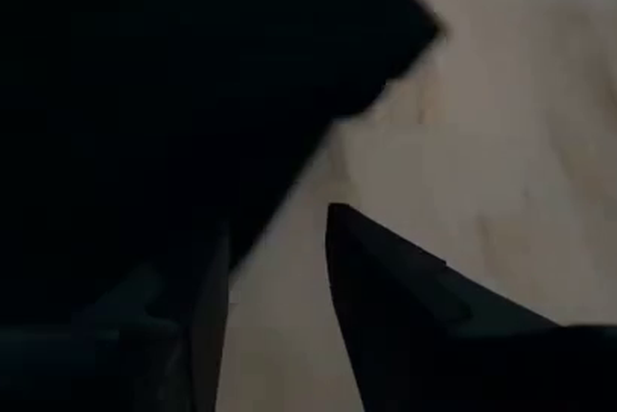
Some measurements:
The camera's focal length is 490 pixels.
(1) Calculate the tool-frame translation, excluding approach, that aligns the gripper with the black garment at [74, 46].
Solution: Left: 6.3 cm / up: 3.2 cm.
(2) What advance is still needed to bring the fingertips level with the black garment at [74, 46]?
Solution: Roughly 5.6 cm.
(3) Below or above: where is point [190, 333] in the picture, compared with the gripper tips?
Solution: Below.
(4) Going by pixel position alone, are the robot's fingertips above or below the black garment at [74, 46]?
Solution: Below.
